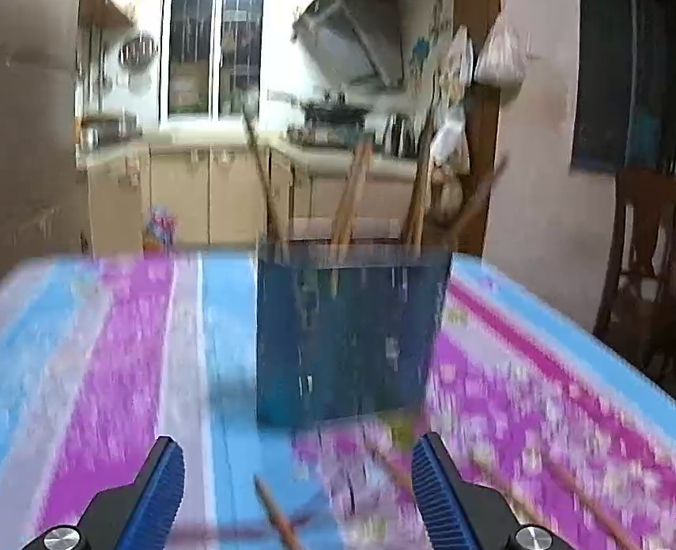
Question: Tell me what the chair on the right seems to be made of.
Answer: Dark wood

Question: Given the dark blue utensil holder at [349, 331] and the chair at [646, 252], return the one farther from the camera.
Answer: chair

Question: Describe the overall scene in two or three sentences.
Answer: A dark blue container holding several thin sticks stands on a table with a colourful striped and floral cover, and more sticks lie on the table near two gripper fingers. Behind it is a kitchen with pale cabinets, a window, a stove and a range hood. The image is somewhat blurred.

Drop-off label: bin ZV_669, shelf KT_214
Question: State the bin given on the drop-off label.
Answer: ZV_669

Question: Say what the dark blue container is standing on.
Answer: A table with a colourful striped cover

